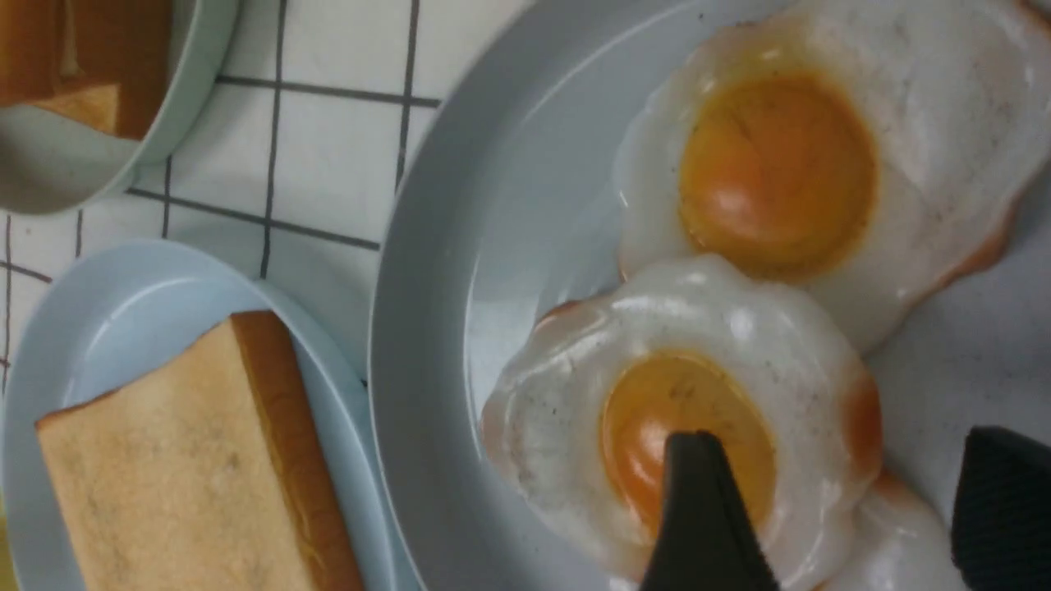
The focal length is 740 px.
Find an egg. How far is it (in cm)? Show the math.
Pixel: (702, 351)
Edge pixels: (518, 352), (859, 498)
Span in pixels = √((859 − 518)² + (498 − 352)²) = 371 px
True span ≈ 8.1 cm
Depth = focal length × true span ÷ span in pixels = 740 × 8.1 ÷ 371 = 16.2 cm
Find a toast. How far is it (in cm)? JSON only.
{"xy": [191, 481], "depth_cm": 23.2}
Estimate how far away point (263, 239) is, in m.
0.23
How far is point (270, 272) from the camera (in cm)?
23.5
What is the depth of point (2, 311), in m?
0.31
